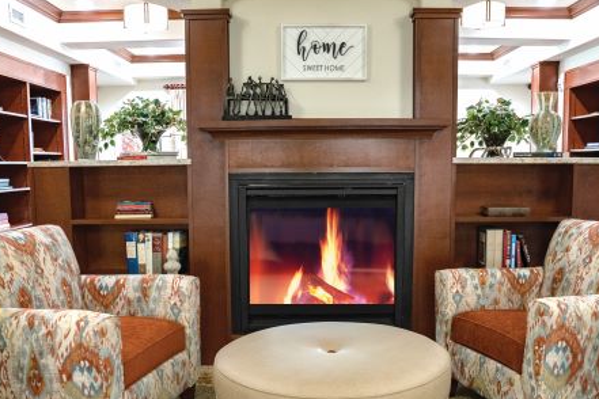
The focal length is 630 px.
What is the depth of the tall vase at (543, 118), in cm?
365.8
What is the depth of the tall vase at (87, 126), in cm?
362.1
